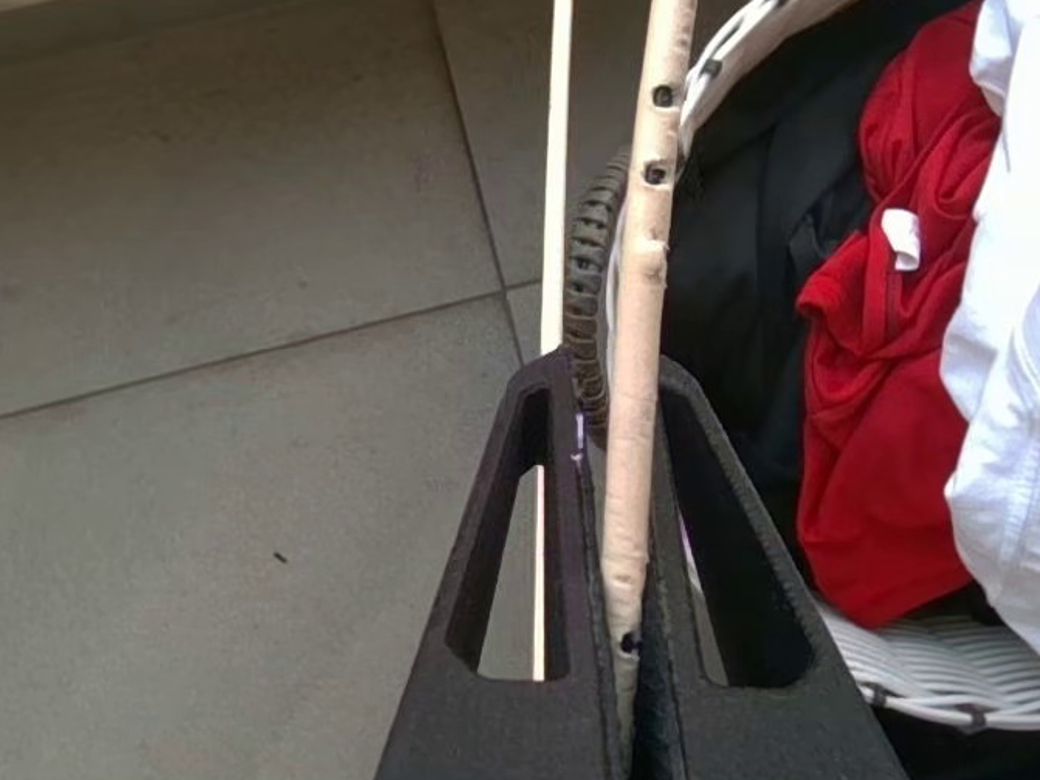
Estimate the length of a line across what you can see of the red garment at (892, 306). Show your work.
True size ~ 25.6 cm
Edge pixels: (871, 626), (909, 47)
Apparent size = sqrt((909 - 871)**2 + (626 - 47)**2) = 580 px
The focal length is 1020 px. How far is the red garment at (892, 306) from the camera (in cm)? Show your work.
Distance = focal length * true size / apparent size = 1020 * 25.6 / 580 = 45.0 cm
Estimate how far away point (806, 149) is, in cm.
44.3
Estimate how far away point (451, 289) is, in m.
0.727
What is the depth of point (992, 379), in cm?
35.5
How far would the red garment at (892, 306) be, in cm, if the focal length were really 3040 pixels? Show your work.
Distance = focal length * true size / apparent size = 3040 * 25.6 / 580 = 134.2 cm
